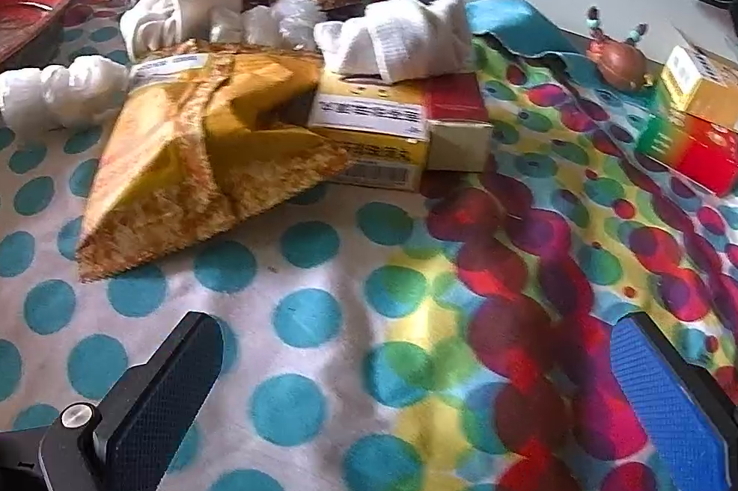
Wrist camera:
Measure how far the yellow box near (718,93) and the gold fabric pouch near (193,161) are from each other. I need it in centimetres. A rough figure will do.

31 cm

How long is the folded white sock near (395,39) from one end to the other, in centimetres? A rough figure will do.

7 cm

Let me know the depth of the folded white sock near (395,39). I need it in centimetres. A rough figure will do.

20 cm

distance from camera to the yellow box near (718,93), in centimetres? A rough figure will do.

26 cm

